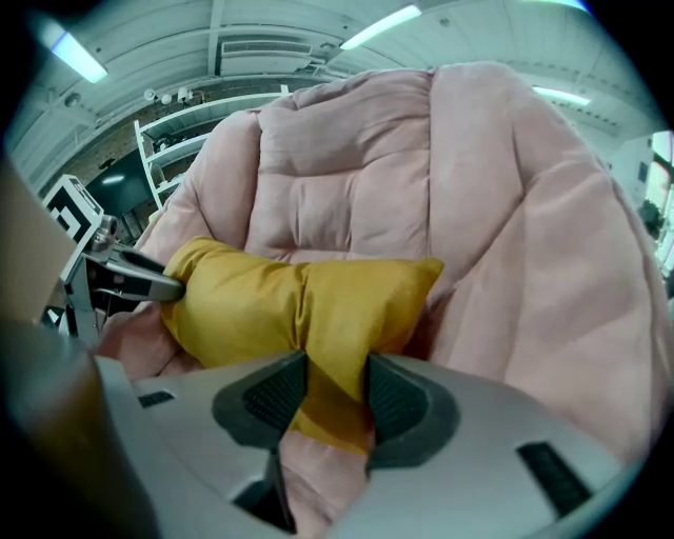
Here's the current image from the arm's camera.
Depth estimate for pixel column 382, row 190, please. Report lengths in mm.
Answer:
Pixel column 382, row 190 sits about 209 mm away.
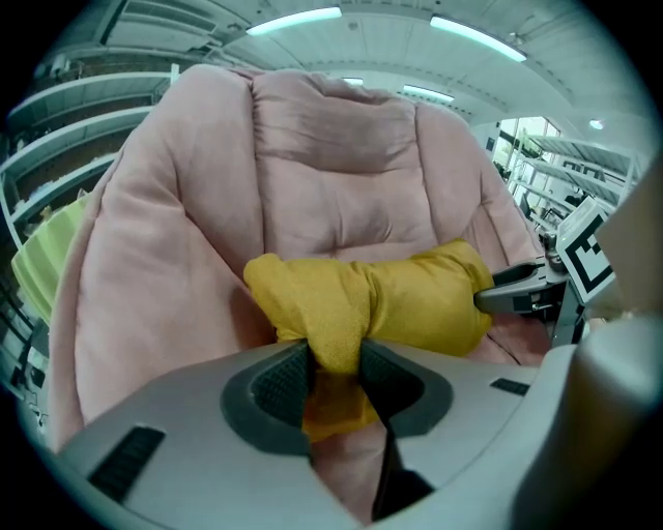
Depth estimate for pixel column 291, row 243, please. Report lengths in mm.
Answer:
Pixel column 291, row 243 sits about 221 mm away.
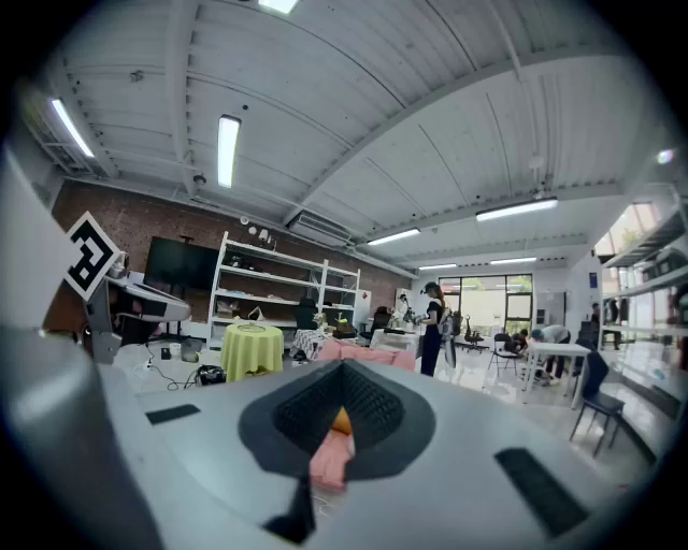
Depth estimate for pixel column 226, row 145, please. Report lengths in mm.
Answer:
Pixel column 226, row 145 sits about 1115 mm away.
